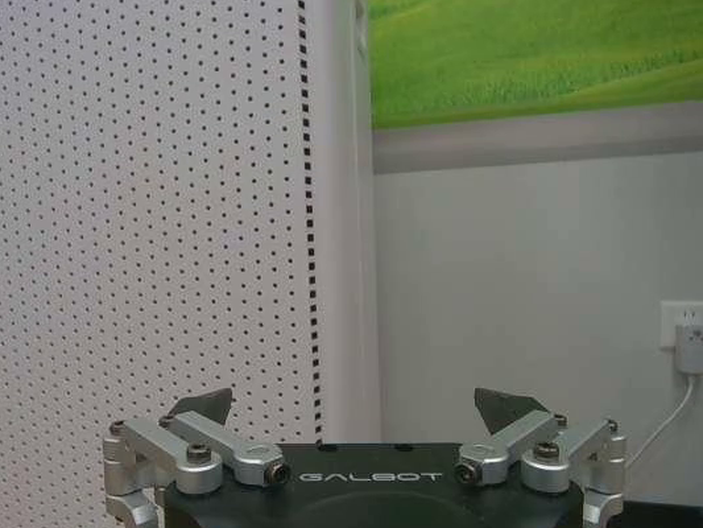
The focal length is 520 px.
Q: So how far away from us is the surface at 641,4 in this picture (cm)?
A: Roughly 90.1 centimeters.
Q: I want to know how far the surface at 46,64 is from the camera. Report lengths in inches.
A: 21.4 inches or so.
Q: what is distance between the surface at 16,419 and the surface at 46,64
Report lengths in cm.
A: About 40.4 centimeters, straight-line.
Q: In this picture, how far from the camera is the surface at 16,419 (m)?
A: Maybe 0.584 meters.
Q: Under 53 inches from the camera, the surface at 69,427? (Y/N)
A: Y
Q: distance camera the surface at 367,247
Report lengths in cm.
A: Somewhere near 70.9 centimeters.
